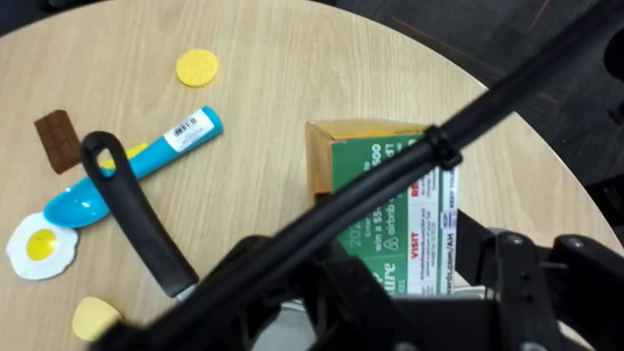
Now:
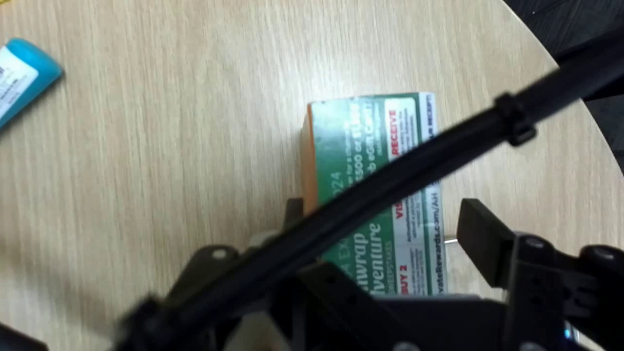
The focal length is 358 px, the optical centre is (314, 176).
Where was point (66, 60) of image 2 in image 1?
[226, 123]
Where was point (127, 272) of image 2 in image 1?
hidden
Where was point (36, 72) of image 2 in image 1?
[213, 125]
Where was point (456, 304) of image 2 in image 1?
on the gripper
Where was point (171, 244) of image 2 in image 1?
hidden
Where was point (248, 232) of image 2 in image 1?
hidden
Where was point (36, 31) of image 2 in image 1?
[214, 104]
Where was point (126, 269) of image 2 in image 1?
hidden
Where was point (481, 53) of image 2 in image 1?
[508, 154]
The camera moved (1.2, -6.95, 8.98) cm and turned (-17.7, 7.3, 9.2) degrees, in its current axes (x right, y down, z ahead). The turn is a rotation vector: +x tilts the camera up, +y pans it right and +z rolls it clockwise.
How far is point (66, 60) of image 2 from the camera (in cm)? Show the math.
In image 1: (226, 123)
Lens distortion: small
Corrected for the turn = (226, 123) rotated by (17.7, -7.3, -9.2) degrees = (146, 17)
Disparity in x = 146 − 66 = 80 px
Pixels from centre = 146 − 314 = -168 px
Depth = (focal length × move right − pixels from centre × move ahead) ÷ disparity = (358 × 1.2 − (-168) × 8.98) ÷ 80 = (429.6 − (-1508.64)) ÷ 80 = 1938.24 ÷ 80 = 24.2 cm
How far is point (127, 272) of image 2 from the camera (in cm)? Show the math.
In image 1: hidden, so can't triangulate
Depth ≈ 25.4 cm
